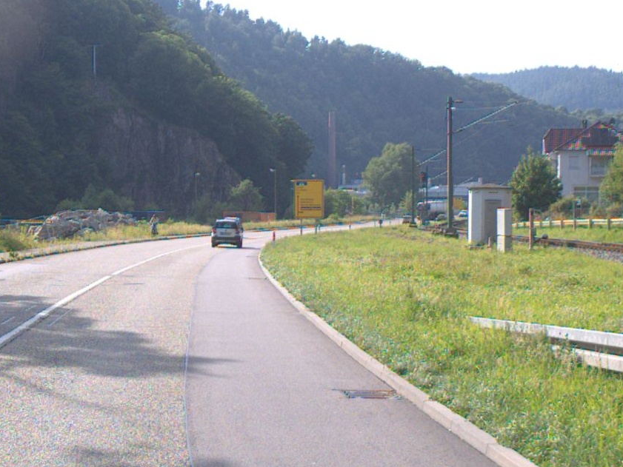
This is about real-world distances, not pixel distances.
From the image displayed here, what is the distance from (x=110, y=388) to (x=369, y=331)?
5.40 metres

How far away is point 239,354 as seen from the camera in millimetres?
14015

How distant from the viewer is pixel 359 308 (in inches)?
719

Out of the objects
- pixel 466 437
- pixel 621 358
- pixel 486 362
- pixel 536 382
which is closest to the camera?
pixel 466 437

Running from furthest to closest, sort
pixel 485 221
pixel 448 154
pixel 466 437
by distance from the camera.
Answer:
pixel 448 154, pixel 485 221, pixel 466 437

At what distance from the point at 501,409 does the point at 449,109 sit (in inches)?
2377

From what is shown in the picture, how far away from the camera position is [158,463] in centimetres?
766

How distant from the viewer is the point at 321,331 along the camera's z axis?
17297 millimetres

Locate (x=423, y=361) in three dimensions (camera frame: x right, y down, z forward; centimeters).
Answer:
(110, 122, 1223)

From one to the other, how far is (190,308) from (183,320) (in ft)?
6.96

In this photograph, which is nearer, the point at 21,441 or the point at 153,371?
the point at 21,441

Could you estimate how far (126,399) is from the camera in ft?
33.8

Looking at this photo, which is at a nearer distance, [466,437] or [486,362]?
[466,437]

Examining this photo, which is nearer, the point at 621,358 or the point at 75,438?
the point at 75,438

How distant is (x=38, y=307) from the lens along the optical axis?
20171mm

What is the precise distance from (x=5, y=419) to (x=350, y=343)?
253 inches

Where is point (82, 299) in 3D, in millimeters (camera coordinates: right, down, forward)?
(-4370, 1203, 22605)

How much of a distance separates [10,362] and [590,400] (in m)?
6.24

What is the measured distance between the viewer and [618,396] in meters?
9.43

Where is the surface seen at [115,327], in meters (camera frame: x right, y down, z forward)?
(-2.82, 1.29, 17.08)

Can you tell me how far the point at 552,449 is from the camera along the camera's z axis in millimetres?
7902

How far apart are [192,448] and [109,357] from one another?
17.7 feet

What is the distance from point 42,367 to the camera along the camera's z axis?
12.3 metres
